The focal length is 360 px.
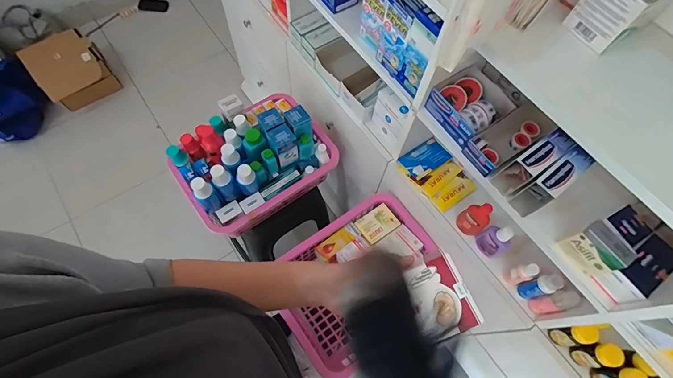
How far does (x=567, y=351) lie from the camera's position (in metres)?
0.747

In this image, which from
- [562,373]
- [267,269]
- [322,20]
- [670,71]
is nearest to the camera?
[267,269]

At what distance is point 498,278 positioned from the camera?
799 mm

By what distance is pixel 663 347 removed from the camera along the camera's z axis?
536 mm

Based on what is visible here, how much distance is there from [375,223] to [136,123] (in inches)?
58.37

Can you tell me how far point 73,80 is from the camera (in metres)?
1.570

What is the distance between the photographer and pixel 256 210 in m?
0.938

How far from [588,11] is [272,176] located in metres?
0.761

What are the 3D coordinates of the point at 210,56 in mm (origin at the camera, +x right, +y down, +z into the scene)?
(-674, -712, 1916)

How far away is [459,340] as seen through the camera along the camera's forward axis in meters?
1.170

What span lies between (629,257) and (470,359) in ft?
2.551

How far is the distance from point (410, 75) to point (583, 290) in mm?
490

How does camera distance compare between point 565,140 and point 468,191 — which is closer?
point 565,140

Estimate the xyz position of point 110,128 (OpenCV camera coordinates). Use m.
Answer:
(-1.137, -0.306, 1.798)

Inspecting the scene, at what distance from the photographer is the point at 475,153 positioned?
0.652m

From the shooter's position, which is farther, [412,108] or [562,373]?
[562,373]

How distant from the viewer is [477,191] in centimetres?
90.9

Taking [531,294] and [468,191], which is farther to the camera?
[468,191]

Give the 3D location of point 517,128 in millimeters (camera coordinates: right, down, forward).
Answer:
(349, -118, 690)

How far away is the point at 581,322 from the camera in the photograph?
63.7 centimetres

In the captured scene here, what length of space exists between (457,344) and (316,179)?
0.705 meters

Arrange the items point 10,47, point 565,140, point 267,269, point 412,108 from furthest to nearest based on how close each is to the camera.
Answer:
point 10,47, point 412,108, point 565,140, point 267,269

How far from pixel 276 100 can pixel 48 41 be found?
1.296 metres
